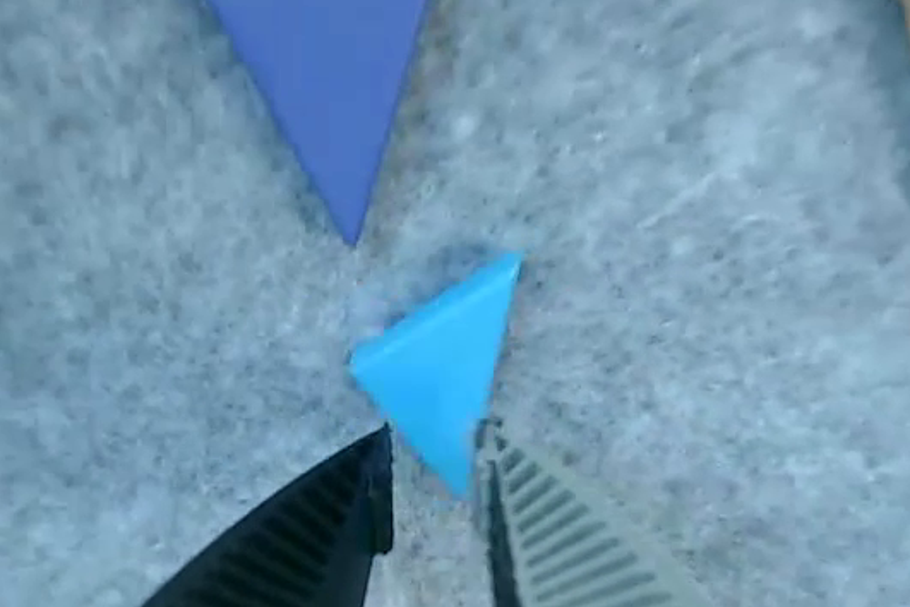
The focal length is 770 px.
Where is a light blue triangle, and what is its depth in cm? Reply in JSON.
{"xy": [443, 362], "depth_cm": 13.1}
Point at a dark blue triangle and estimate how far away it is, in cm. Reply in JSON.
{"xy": [328, 45], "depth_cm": 10.8}
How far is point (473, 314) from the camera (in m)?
0.127
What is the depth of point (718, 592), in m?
0.161
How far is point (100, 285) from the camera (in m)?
0.133
